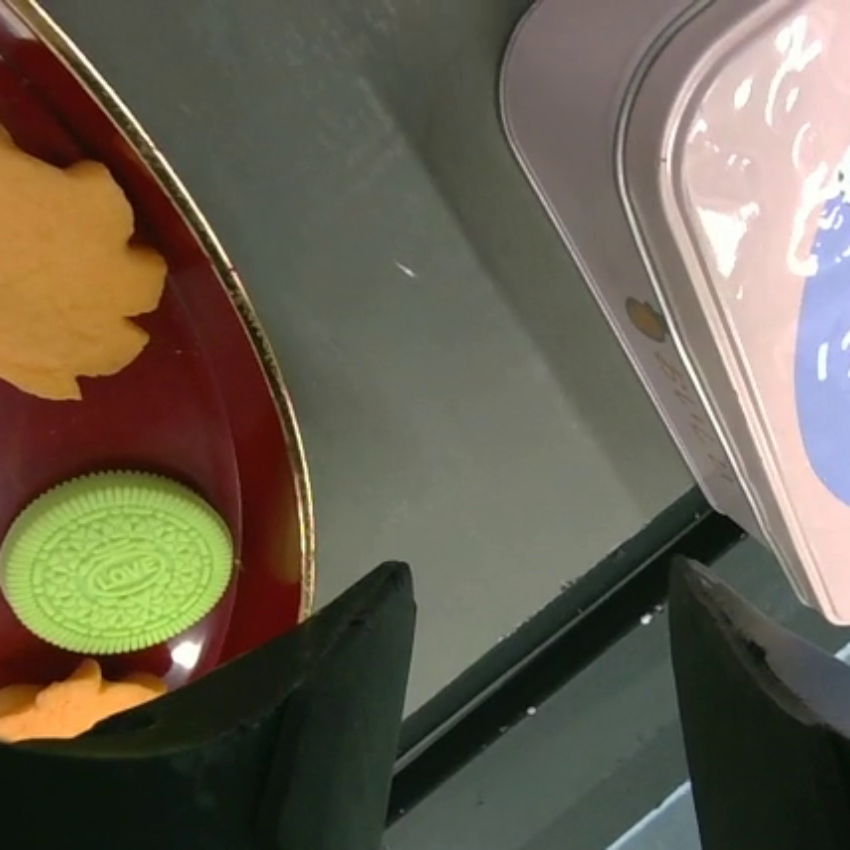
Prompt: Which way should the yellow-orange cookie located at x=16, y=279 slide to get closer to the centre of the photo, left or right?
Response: Right

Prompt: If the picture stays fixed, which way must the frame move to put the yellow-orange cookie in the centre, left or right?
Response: Left

